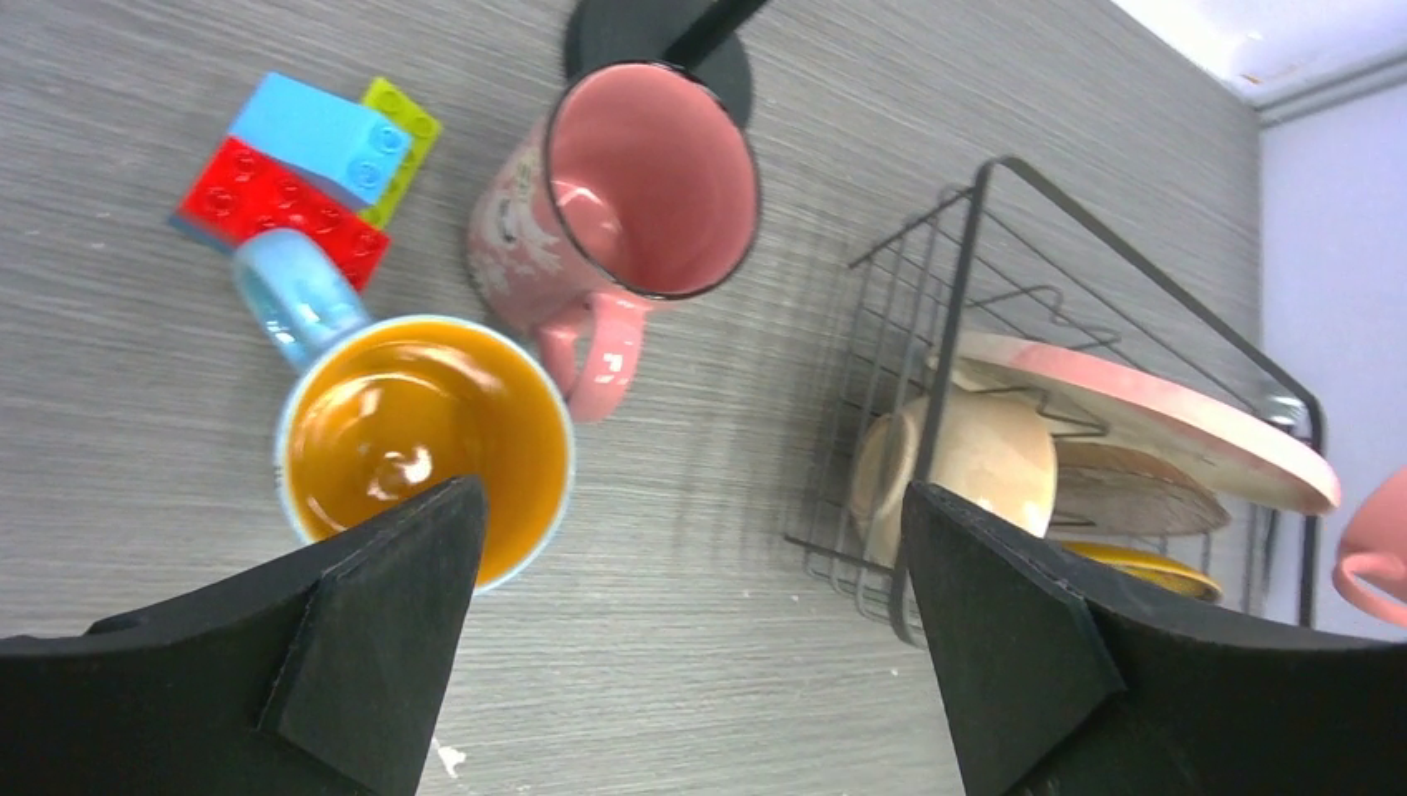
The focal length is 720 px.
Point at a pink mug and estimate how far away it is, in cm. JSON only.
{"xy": [613, 223], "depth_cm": 35.6}
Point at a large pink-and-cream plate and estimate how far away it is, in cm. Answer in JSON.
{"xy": [1175, 423], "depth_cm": 30.8}
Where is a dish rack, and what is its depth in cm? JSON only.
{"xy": [964, 274], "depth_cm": 34.0}
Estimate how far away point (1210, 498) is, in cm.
36.1
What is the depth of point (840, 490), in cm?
43.6
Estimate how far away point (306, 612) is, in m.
0.082
